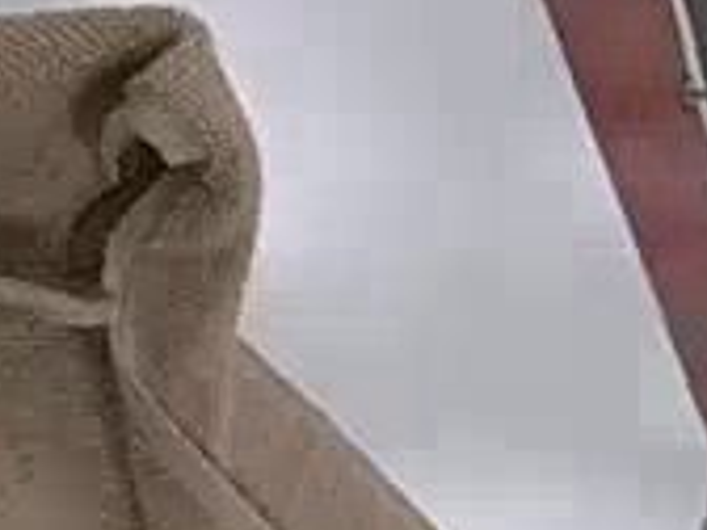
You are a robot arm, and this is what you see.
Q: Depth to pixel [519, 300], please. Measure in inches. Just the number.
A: 20.5
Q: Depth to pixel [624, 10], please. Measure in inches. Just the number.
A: 114.2
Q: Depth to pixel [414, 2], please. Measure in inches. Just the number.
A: 16.6
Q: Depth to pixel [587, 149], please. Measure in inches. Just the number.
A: 23.1
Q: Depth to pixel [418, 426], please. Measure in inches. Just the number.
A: 17.3
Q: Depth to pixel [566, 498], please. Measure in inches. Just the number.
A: 23.0
